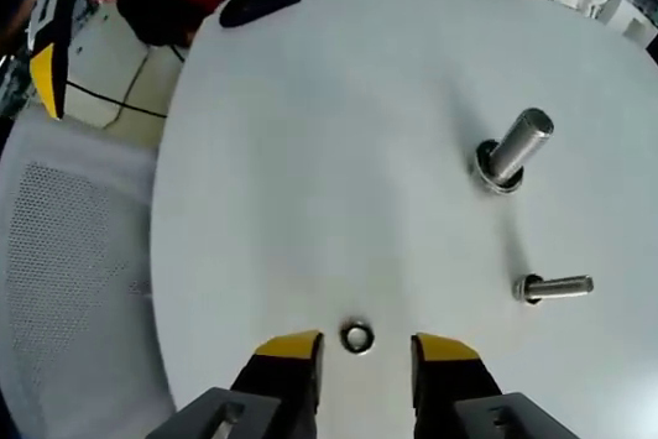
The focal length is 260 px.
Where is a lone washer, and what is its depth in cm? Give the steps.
Location: (358, 336)
Opposite edges: (340, 338), (374, 338)
Apparent size = 374 − 340 = 34 px
Physical size ≈ 1.9 cm
Distance = focal length × physical size / apparent size = 260 × 1.9 / 34 = 14.5 cm
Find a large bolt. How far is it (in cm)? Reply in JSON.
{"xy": [513, 153], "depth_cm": 12.0}
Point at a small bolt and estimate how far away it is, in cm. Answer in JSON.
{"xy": [553, 286], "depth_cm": 10.7}
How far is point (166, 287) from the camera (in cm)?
15.3
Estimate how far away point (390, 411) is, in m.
0.126
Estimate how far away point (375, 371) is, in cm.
13.4
